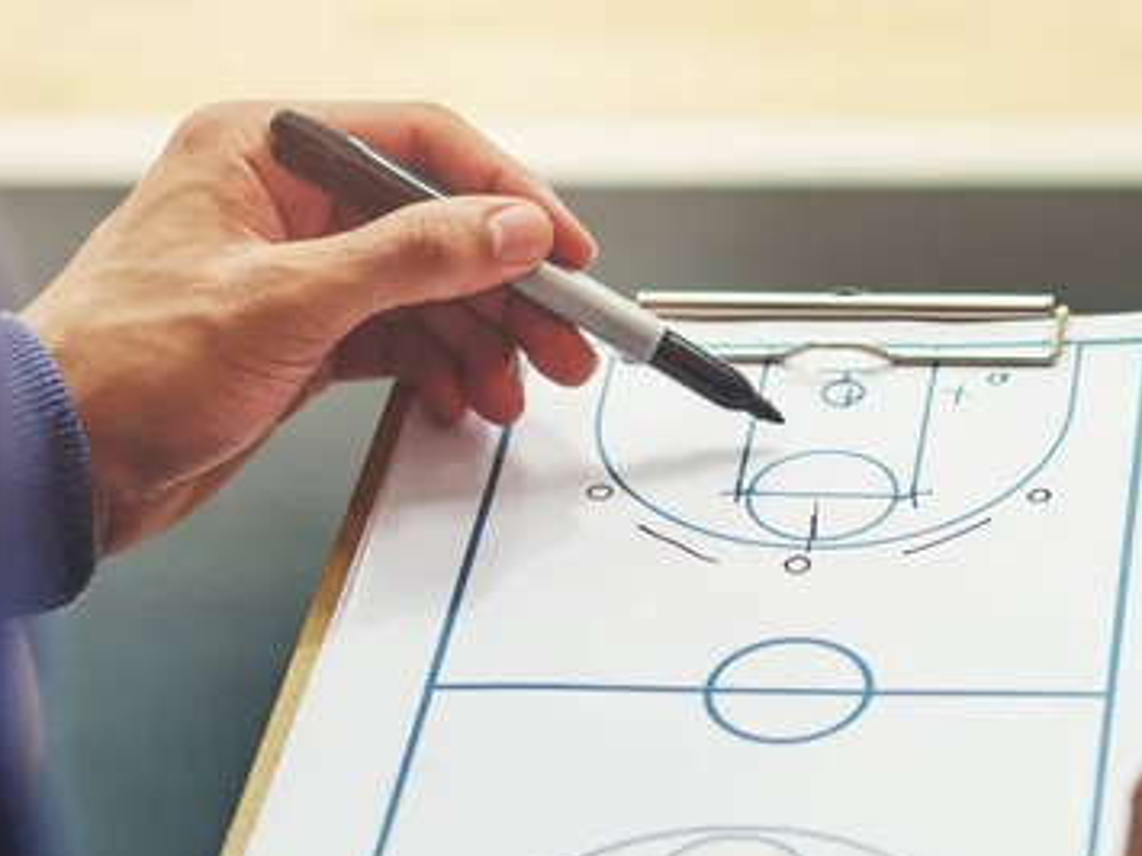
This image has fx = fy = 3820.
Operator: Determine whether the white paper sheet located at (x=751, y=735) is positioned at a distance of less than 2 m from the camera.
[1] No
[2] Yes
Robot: [2]
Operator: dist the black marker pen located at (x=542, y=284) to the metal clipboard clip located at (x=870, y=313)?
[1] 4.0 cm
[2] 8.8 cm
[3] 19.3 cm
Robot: [2]
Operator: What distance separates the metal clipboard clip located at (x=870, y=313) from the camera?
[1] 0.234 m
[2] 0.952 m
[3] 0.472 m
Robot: [2]
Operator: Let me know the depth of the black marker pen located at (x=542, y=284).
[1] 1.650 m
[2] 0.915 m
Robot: [2]
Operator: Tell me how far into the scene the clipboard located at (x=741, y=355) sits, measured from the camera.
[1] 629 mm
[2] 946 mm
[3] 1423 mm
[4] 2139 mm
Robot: [2]
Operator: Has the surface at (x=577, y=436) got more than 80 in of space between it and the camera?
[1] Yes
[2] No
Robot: [2]
